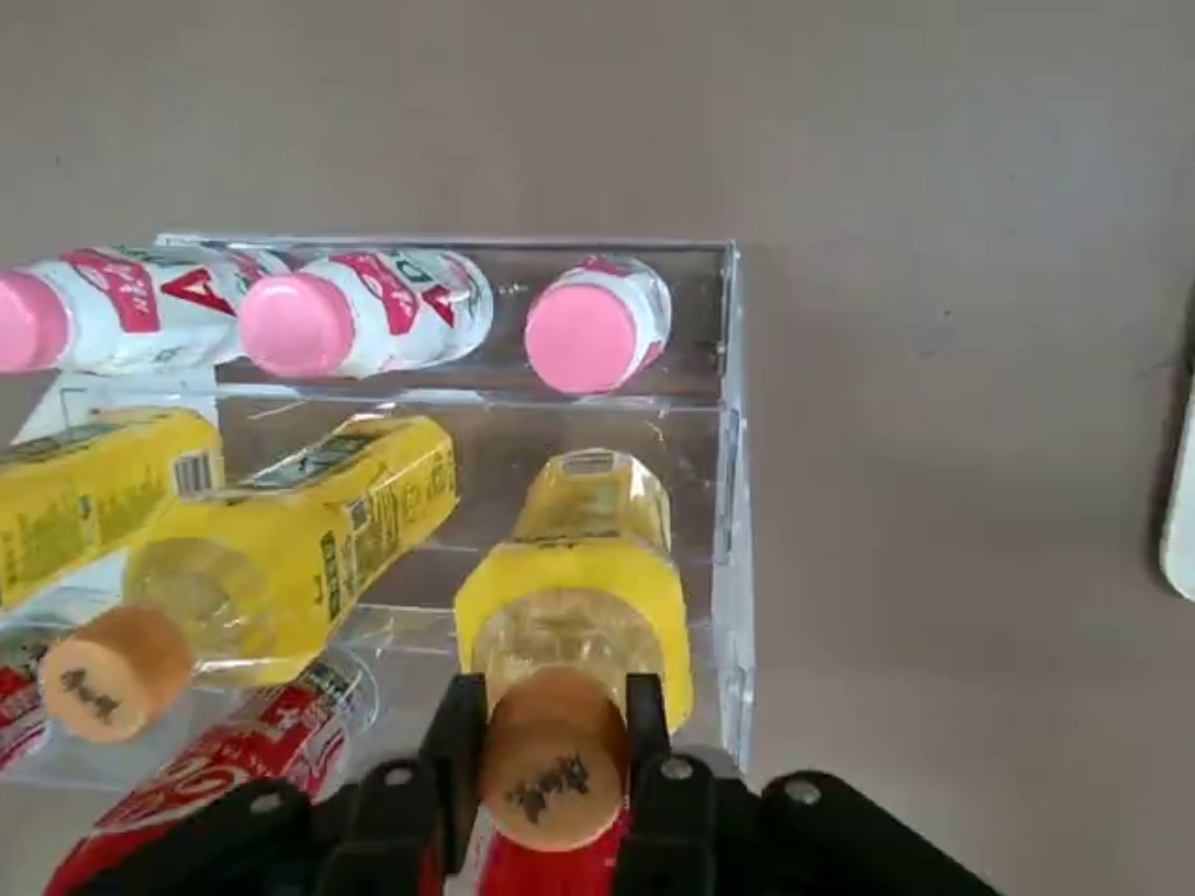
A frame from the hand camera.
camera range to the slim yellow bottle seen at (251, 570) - 0.218 meters
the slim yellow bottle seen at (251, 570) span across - 0.065 meters
